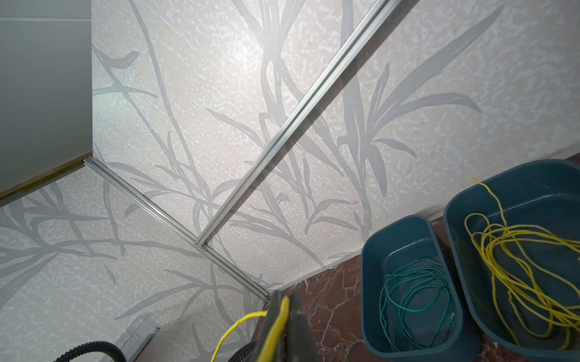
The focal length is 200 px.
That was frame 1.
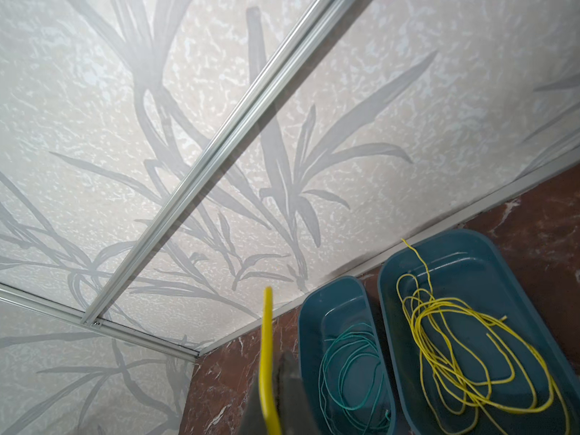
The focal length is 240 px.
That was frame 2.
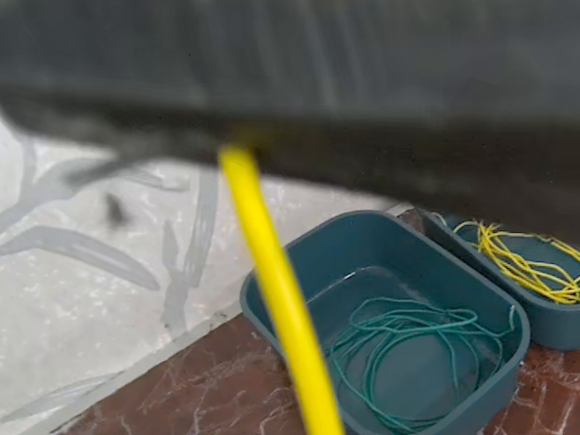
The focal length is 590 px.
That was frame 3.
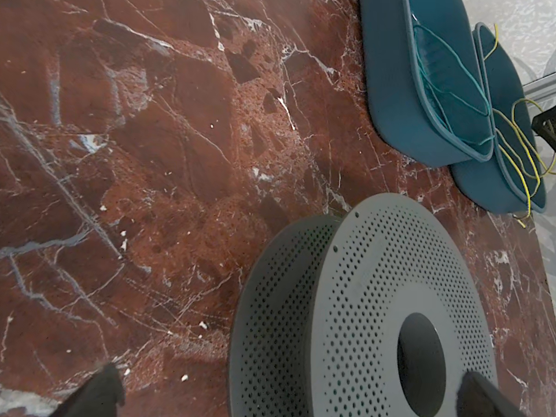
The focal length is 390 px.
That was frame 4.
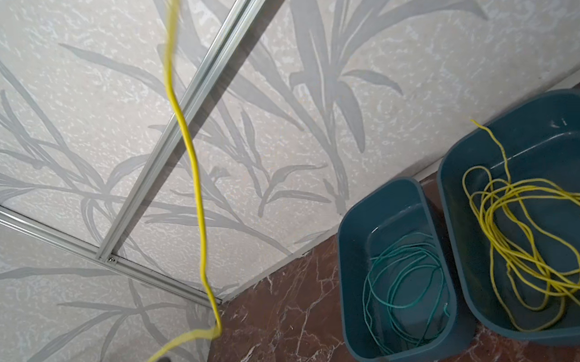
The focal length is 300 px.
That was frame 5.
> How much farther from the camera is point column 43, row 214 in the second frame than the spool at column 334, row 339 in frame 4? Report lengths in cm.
28.9
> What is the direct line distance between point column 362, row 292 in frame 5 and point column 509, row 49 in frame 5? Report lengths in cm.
38.1
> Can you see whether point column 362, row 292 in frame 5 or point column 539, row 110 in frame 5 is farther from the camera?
point column 362, row 292 in frame 5
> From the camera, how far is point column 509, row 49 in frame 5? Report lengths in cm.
44.1
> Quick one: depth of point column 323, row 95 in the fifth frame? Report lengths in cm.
50.3
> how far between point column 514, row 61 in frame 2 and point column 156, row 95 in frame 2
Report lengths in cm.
47.4
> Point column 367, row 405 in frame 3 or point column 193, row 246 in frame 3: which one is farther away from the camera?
point column 193, row 246 in frame 3
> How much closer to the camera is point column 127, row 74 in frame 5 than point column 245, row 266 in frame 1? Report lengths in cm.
43.1
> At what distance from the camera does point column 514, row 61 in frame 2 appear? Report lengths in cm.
32.7
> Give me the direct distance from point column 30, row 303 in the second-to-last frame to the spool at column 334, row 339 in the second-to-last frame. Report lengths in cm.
13.8
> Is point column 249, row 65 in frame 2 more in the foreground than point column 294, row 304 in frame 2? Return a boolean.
true
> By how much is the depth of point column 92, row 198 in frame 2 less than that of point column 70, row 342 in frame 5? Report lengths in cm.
25.9
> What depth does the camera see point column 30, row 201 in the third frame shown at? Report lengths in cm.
54.2
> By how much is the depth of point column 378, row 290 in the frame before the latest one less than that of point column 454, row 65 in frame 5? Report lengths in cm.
23.3
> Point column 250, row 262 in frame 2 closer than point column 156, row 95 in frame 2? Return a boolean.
false
